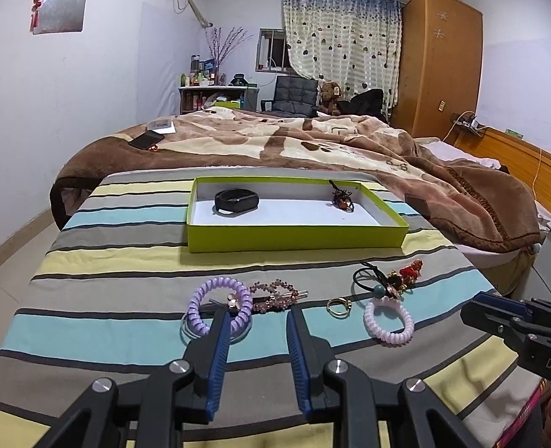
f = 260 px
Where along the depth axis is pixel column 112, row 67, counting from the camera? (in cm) 133.0 cm.
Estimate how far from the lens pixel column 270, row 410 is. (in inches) 5.2 in.
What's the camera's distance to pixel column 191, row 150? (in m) 0.840 m.
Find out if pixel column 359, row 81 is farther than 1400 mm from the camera Yes.
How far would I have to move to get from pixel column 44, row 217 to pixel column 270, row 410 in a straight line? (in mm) 1637 mm.
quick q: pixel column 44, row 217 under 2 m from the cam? Yes.
